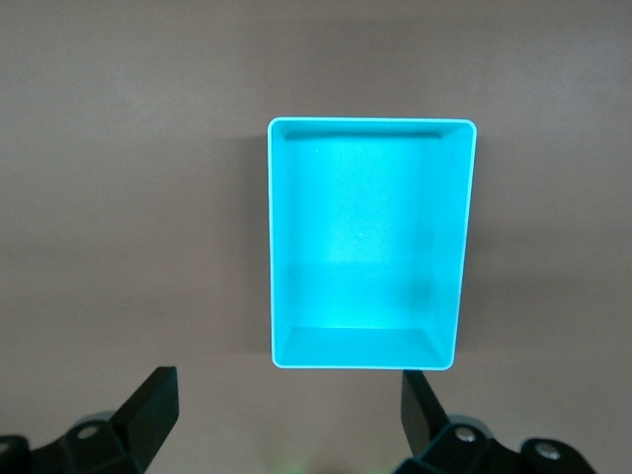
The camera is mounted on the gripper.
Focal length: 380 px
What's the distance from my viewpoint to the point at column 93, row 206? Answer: about 54.9 centimeters
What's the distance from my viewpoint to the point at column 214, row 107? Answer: about 51.5 centimeters
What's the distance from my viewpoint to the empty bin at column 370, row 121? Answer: about 43.6 centimeters
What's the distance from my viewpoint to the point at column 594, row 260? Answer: about 55.3 centimeters
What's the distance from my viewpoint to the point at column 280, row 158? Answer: about 48.7 centimeters
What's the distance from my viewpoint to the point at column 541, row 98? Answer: about 50.6 centimeters
